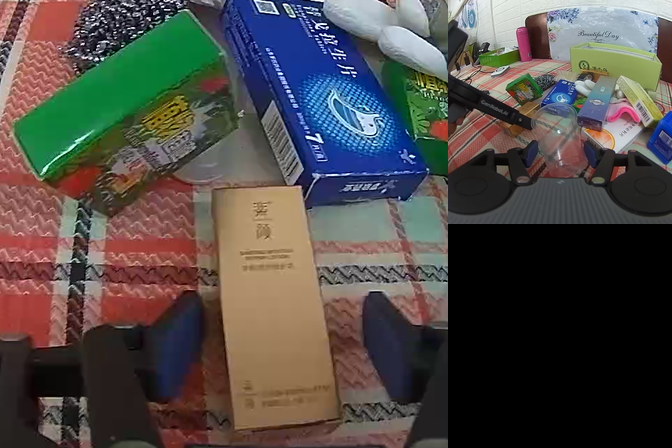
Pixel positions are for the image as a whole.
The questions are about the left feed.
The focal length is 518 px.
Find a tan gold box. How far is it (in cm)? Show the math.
Position in the image: (273, 305)
Endpoints: (219, 311), (323, 300)
Apparent span = √((323 − 219)² + (311 − 300)²) = 105 px
Actual span ≈ 2.9 cm
Distance from the camera = focal length × actual span ÷ apparent span = 518 × 2.9 ÷ 105 = 14.3 cm
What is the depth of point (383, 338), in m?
0.115
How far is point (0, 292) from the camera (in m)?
0.150
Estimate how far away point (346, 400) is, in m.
0.153
